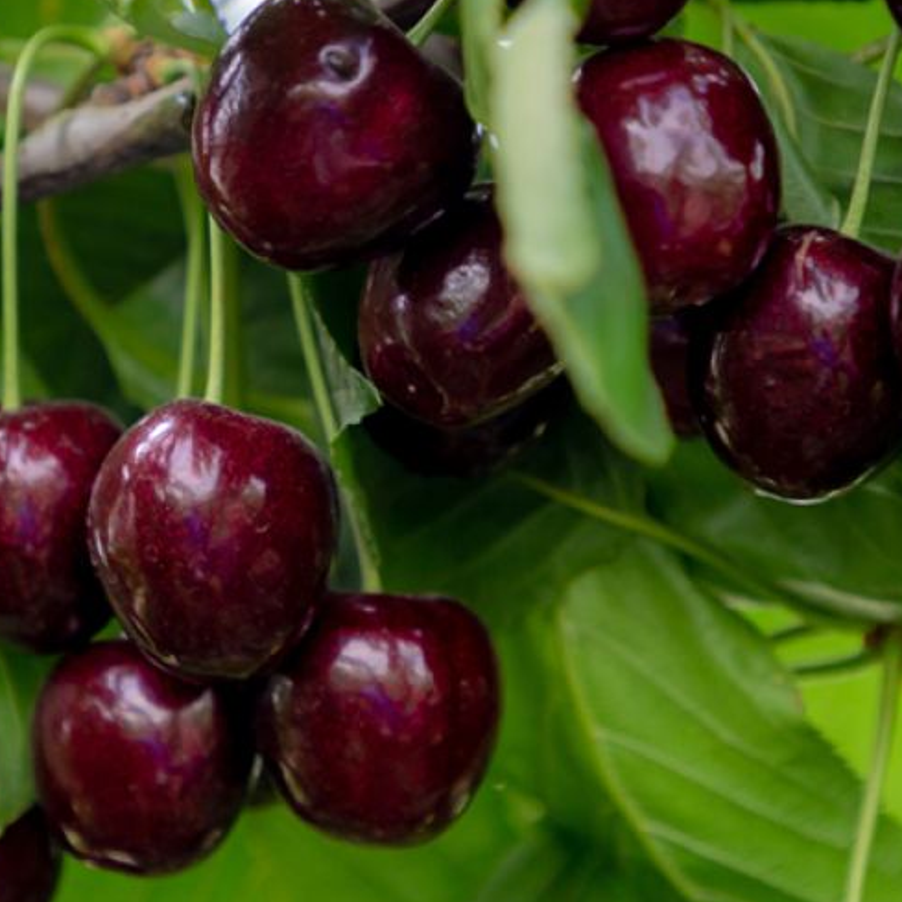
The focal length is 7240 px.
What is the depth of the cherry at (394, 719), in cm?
66.9
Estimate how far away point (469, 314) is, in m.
0.641
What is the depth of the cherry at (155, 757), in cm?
67.5
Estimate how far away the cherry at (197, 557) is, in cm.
65.2
